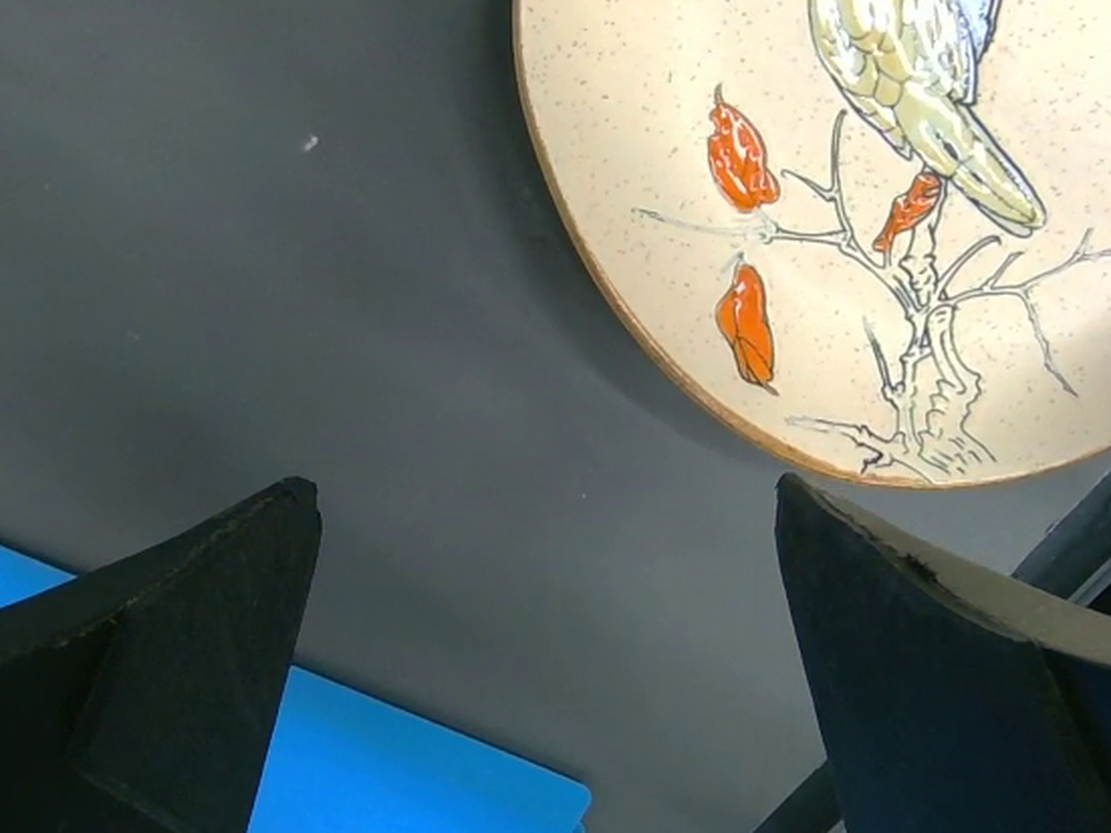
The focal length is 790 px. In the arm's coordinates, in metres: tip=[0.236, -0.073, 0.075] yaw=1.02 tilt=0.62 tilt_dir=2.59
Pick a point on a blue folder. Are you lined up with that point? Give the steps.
Blue folder: pixel (374, 793)
Spot straight below the gripper: (546, 411)
Gap right in the image: about -0.053 m
Gap up in the image: about -0.120 m
Image right, in the arm's axes = (cos(yaw), sin(yaw)) = (cos(1.02), sin(1.02)) = (0.523, 0.852)
Image up, in the arm's axes = (-sin(yaw), cos(yaw)) = (-0.852, 0.523)
Move = gap right * image right + gap up * image up = -0.053 * (0.523, 0.852) + (-0.120) * (-0.852, 0.523) = (0.075, -0.108) m
Goal = tip + move = (0.236, -0.073) + (0.075, -0.108) = (0.311, -0.181) m
Distance to move = sqrt(0.075^2 + (-0.108)^2) = 0.131 m
Lined up (within 0.02 m)? 0.131 >= 0.02, so no
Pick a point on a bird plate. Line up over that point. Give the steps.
Bird plate: pixel (857, 148)
Spot straight below the gripper: (546, 411)
Gap right in the image: about 0.074 m
Gap up in the image: about 0.067 m
Image right, in the arm's axes = (cos(yaw), sin(yaw)) = (cos(1.02), sin(1.02)) = (0.523, 0.852)
Image up, in the arm's axes = (-sin(yaw), cos(yaw)) = (-0.852, 0.523)
Move = gap right * image right + gap up * image up = 0.074 * (0.523, 0.852) + 0.067 * (-0.852, 0.523) = (-0.018, 0.098) m
Goal = tip + move = (0.236, -0.073) + (-0.018, 0.098) = (0.218, 0.025) m
Distance to move = sqrt((-0.018)^2 + 0.098^2) = 0.100 m
Lined up before moving (within 0.02 m)? 0.100 >= 0.02, so no
